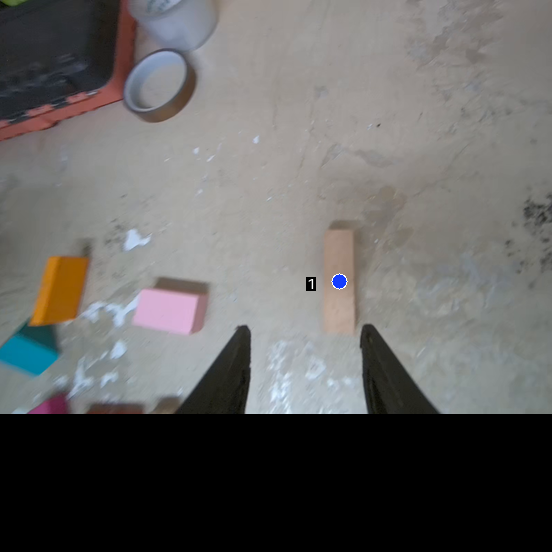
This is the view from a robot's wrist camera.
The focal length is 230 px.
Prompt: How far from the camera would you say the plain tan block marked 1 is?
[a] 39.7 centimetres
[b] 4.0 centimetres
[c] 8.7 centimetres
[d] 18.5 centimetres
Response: [d]

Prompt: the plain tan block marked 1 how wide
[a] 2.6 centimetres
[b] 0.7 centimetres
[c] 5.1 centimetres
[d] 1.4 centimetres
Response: [a]

